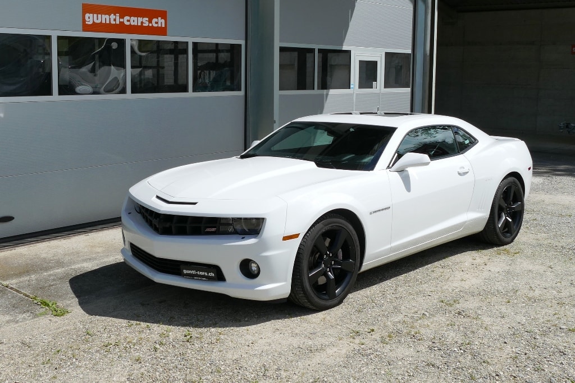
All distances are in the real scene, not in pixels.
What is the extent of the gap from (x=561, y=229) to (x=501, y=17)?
1494 cm

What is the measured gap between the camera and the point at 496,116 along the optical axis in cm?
2222

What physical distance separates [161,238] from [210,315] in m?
0.67

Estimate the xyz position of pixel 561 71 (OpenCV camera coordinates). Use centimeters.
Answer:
(803, -352, 2075)

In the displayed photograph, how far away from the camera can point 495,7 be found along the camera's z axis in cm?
2138

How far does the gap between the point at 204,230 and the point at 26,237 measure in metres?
3.50

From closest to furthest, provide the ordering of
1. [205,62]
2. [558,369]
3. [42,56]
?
[558,369], [42,56], [205,62]

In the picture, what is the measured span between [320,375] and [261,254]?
3.42 feet

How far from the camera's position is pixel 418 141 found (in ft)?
21.2

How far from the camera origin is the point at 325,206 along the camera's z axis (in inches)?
205

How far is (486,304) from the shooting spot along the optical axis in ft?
18.1

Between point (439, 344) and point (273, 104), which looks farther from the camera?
point (273, 104)

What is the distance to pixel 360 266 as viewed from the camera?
568 centimetres

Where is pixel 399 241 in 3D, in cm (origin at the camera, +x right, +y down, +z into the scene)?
(94, 42, 595)

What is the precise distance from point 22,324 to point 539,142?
16077 mm

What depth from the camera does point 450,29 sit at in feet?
74.3

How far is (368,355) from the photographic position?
14.8ft

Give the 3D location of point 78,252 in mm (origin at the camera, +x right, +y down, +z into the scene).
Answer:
(-2109, 617, 7152)

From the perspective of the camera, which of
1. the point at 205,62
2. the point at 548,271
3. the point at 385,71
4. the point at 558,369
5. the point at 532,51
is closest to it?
the point at 558,369

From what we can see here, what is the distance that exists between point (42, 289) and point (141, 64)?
152 inches

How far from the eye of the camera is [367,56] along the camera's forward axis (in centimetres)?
1312

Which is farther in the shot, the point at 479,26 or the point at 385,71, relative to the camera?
the point at 479,26

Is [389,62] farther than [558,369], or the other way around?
[389,62]
